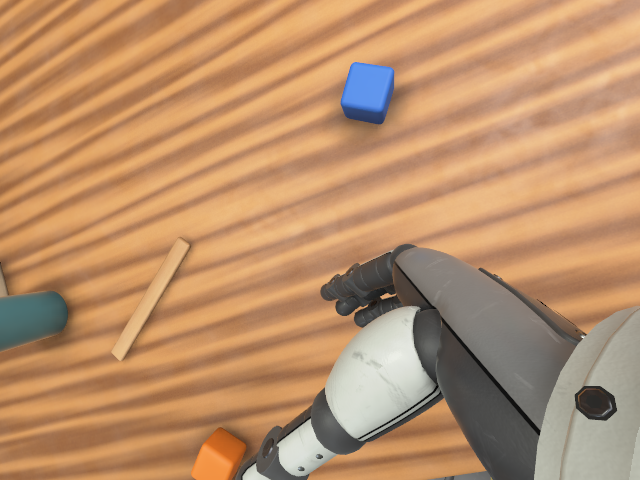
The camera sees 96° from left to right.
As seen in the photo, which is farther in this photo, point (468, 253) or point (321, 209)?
point (321, 209)

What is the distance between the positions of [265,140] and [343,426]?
36.8cm

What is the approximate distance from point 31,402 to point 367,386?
2.324 feet

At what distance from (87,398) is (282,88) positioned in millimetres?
570

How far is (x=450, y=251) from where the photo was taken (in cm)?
33.1

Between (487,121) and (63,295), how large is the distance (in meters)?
0.672

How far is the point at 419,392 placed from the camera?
0.069m

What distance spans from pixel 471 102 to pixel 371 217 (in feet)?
0.557

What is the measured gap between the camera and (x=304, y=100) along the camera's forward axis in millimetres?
373

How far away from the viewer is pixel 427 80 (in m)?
0.336

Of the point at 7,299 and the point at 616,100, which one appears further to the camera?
the point at 7,299

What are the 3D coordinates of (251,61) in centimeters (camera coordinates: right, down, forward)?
(-9.3, -24.3, 39.1)

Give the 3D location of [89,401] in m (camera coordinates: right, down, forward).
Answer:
(-0.374, 0.262, 0.466)

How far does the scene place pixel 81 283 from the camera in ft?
1.534

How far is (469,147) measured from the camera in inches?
12.82

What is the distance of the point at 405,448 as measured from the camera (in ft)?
1.134

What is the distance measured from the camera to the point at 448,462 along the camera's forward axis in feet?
1.096

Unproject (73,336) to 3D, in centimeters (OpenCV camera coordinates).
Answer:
(-40.6, 15.9, 47.3)

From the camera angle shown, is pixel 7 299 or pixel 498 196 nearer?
pixel 498 196

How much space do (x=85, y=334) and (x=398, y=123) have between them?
57.1cm

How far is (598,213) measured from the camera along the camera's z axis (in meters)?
0.297
